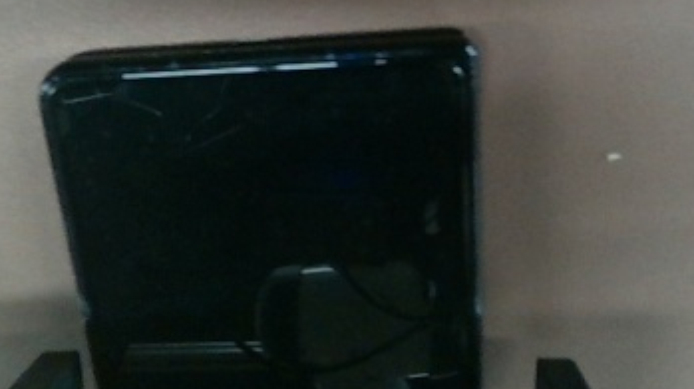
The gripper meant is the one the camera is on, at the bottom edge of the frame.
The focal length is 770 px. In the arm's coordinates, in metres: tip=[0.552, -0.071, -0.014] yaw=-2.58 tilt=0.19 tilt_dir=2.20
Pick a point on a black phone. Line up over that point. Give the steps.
Black phone: pixel (267, 274)
Spot straight below the gripper: (316, 375)
Gap right in the picture ≈ -0.007 m
Gap up in the picture ≈ 0.036 m
Picture right, in the arm's axes = (cos(yaw), sin(yaw)) = (cos(-2.58), sin(-2.58)) = (-0.846, -0.533)
Picture up, in the arm's axes = (-sin(yaw), cos(yaw)) = (0.533, -0.846)
Move = gap right × picture right + gap up × picture up = -0.007 × (-0.846, -0.533) + 0.036 × (0.533, -0.846) = (0.025, -0.027) m
Goal = tip + move = (0.552, -0.071) + (0.025, -0.027) = (0.577, -0.098) m
Distance to move = √(0.025² + (-0.027)²) = 0.037 m
Lined up to begin with (within 0.02 m)? 0.037 ≥ 0.02, so no
